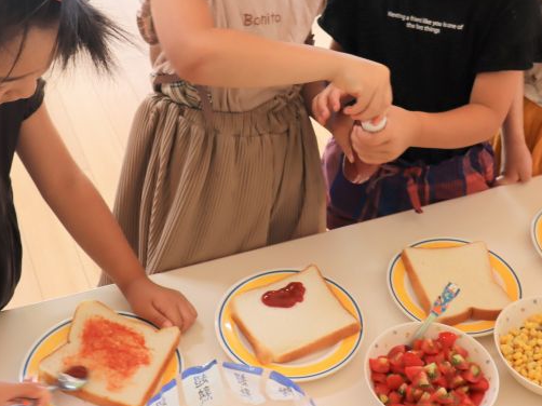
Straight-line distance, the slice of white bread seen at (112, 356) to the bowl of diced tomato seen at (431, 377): 0.33 metres.
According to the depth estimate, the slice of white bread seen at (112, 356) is 1.18 metres from the camera.
